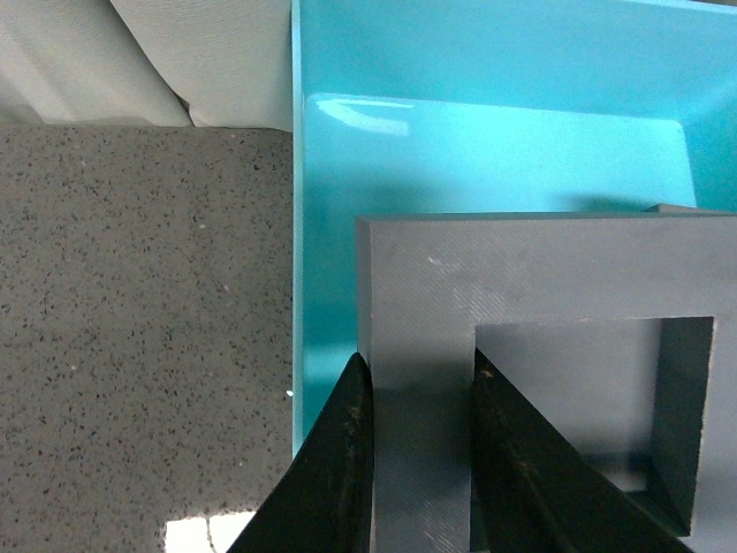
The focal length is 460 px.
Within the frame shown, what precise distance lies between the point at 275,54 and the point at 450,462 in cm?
20.5

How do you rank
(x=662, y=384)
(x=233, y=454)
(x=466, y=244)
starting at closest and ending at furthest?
(x=466, y=244), (x=662, y=384), (x=233, y=454)

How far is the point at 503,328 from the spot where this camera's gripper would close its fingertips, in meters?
0.023

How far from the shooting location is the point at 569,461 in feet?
0.220

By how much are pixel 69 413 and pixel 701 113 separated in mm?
462

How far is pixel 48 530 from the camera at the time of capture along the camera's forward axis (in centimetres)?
23.9

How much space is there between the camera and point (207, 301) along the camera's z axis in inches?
10.87

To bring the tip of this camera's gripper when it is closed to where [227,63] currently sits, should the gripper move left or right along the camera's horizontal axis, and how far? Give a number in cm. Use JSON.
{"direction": "left", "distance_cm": 7.7}

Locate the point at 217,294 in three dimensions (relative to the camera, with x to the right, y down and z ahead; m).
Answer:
(-0.091, 0.006, 0.278)

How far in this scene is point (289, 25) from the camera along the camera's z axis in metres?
0.207

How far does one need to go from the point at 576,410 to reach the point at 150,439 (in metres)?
0.232

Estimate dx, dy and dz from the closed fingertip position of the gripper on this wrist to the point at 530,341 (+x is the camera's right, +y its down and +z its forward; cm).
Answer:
(2.8, -0.5, 0.7)

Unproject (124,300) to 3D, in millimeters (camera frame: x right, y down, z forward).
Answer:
(-142, 10, 268)

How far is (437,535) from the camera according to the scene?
94mm

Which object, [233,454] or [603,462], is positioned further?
[233,454]

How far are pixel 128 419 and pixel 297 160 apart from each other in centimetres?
17.7

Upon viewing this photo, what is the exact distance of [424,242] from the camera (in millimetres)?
87

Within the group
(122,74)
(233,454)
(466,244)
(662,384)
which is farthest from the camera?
(233,454)

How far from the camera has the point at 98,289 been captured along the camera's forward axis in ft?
0.874

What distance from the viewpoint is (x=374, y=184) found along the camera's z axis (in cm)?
30.1

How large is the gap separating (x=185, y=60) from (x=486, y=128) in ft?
0.664

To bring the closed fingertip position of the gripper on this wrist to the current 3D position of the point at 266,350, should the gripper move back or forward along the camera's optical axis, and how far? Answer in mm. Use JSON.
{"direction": "forward", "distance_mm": 175}

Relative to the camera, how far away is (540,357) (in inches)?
4.30

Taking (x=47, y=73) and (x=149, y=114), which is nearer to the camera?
(x=47, y=73)

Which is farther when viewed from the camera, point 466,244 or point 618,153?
point 618,153

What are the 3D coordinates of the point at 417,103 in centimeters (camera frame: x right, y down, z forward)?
(3.4, -12.4, 31.5)

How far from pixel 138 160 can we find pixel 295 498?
280mm
